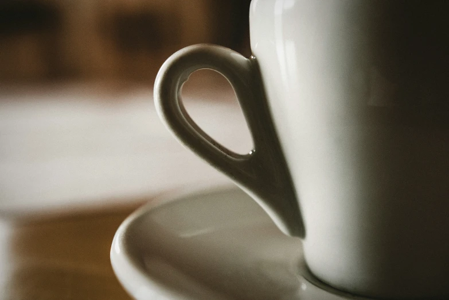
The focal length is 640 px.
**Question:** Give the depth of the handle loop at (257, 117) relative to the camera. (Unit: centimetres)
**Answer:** 14.3 centimetres

